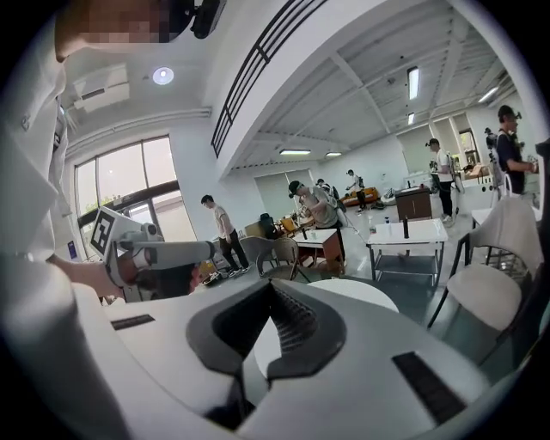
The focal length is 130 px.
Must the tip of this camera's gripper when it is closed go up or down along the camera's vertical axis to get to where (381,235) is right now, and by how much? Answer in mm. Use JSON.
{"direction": "down", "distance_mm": 123}

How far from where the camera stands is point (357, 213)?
446.2 cm

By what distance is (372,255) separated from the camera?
1.10m

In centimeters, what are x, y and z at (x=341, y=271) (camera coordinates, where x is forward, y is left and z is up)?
(174.2, -103.6, -82.4)

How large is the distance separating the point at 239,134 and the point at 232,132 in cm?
31.9

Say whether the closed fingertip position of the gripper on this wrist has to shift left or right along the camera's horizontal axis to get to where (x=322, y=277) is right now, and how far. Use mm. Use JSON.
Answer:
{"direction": "right", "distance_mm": 585}

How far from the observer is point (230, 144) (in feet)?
8.15

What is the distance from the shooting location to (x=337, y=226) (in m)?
2.04

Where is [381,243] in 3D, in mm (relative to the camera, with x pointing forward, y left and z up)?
(962, -989, -245)

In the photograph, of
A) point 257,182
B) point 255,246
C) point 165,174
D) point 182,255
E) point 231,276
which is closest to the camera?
point 182,255

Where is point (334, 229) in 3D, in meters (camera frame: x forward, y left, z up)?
(1.778, -0.898, -0.192)

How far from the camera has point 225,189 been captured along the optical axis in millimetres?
3932

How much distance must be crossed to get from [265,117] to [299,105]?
76.9cm

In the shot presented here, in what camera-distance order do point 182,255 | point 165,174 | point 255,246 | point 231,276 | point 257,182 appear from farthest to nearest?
point 257,182 > point 165,174 > point 231,276 > point 255,246 > point 182,255

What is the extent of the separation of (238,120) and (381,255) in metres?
3.02

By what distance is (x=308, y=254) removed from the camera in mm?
1972

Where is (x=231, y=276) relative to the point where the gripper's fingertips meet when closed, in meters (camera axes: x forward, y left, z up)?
(2.395, 0.858, -1.193)

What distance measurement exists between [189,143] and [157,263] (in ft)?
15.31

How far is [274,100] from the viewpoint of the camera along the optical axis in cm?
133.9

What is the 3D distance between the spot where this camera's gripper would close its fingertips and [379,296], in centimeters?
53.5

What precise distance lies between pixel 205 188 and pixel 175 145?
5.524 ft

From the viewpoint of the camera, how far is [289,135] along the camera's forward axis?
2.87 metres

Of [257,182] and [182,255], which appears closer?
[182,255]

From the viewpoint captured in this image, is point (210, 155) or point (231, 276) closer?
point (231, 276)

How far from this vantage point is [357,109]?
2193 millimetres

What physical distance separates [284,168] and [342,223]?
156.97 inches

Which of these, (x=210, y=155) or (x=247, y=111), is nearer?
(x=247, y=111)
